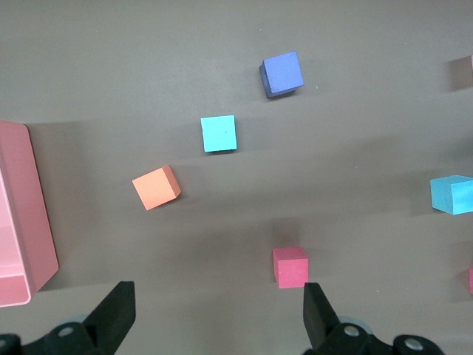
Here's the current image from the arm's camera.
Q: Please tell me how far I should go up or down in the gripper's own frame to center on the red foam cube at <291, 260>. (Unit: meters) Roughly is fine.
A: Down: 0.12 meters
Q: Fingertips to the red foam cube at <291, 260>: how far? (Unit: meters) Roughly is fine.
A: Around 0.41 meters
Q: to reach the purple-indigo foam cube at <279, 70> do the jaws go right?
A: Yes
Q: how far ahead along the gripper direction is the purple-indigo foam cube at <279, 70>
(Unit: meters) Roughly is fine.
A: Around 0.35 meters
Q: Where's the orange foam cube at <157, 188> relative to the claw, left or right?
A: Left
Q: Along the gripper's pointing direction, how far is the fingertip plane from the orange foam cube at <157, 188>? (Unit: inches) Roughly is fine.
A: Around 14 inches
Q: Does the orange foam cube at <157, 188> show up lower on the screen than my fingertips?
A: No
